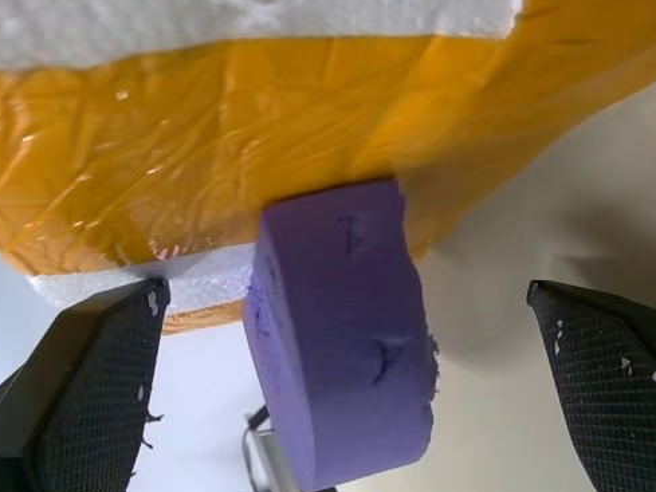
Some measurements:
### Is the purple block at (338, 334) less than 0.038 m away from where the picture was taken?
no

### Say whether the spot at (655, 134) is located less than 0.04 m from the camera that shot this.
no

### Can you tell how much farther the camera is from the spot at (134, 311) than from the spot at (107, 10)? Answer in a sentence.
That's about 0.034 m.

### Need depth of the spot at (326, 283) from the camera. Answer in a sentence.
I'd estimate 0.080 m.

### What's the length of the vector from the spot at (205, 272) to the purple block at (338, 334)? Tell me briefly.
Around 0.036 m.

